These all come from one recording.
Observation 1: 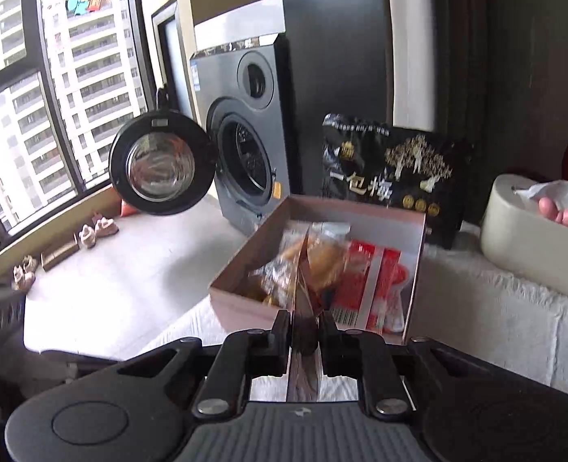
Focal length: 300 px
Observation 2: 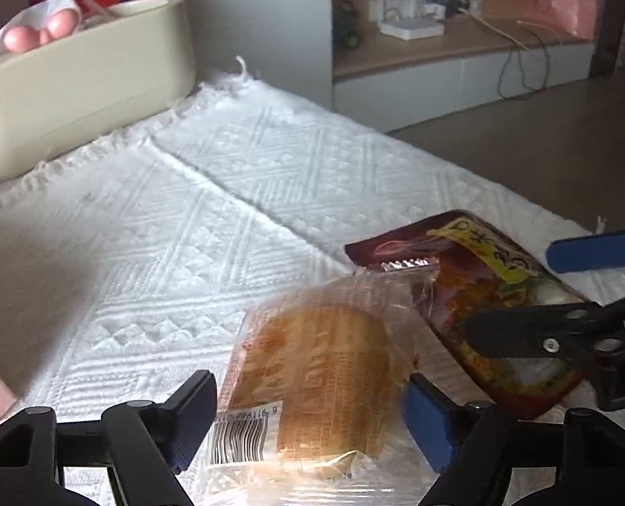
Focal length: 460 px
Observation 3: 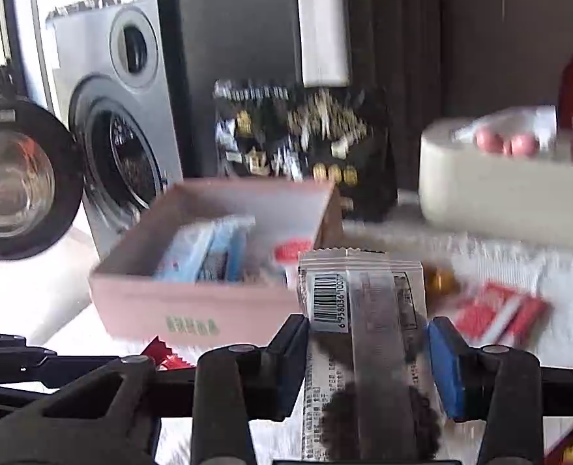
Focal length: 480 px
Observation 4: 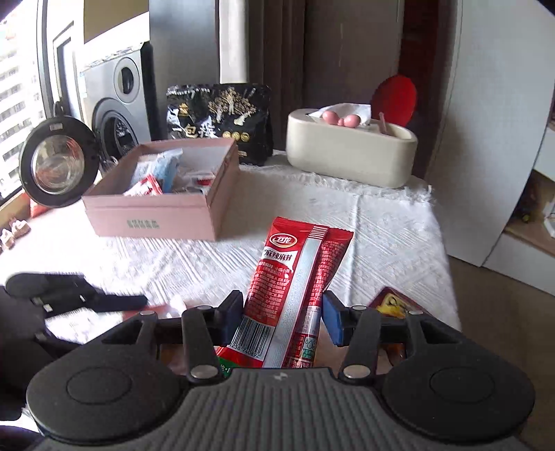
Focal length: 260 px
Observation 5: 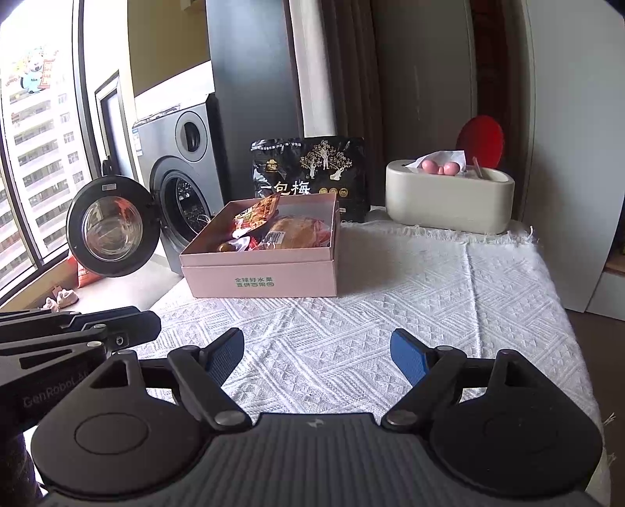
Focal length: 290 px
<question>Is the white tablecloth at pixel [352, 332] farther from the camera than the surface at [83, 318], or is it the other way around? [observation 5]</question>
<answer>white tablecloth at pixel [352, 332]</answer>
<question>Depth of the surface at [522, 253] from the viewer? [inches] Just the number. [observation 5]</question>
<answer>15.4</answer>
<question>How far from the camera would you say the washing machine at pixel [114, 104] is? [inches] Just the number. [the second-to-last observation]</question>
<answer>32.1</answer>
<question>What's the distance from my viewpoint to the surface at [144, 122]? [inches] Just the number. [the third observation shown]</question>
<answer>42.4</answer>
